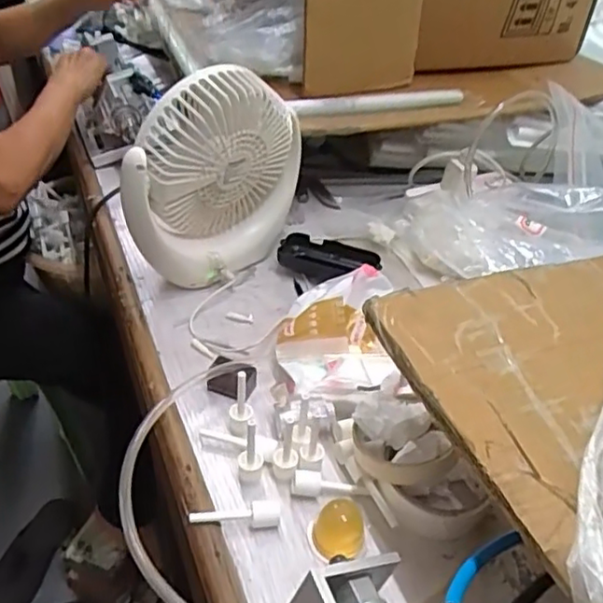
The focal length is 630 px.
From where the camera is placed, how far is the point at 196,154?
58.4 centimetres

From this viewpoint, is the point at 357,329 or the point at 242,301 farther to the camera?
the point at 242,301

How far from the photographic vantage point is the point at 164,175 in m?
0.57

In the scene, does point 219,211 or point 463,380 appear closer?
point 463,380

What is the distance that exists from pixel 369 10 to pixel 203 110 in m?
0.31

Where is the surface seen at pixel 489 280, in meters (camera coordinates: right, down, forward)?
(0.142, -0.016, 0.470)

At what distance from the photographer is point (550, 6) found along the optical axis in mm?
866

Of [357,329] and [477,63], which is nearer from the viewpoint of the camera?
[357,329]

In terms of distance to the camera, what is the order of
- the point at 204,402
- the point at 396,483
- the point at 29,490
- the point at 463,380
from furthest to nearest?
the point at 29,490
the point at 204,402
the point at 396,483
the point at 463,380

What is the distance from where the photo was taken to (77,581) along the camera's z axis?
1.10 meters

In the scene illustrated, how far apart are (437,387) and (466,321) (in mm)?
70

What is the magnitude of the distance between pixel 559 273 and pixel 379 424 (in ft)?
0.60

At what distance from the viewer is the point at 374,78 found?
82.2 centimetres

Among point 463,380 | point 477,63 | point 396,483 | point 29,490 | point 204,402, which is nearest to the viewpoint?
point 463,380

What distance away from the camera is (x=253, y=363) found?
1.887 ft

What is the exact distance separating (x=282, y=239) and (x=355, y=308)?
0.16m

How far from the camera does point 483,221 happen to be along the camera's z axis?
27.13 inches

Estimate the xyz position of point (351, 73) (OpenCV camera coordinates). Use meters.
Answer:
(0.064, -0.293, 0.803)

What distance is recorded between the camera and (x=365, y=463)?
0.47 meters

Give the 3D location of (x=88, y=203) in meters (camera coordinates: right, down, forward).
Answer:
(-0.273, -0.125, 0.800)

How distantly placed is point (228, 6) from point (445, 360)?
80.9cm

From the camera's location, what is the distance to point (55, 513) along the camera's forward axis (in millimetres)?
1204

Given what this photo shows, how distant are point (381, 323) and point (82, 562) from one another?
912mm
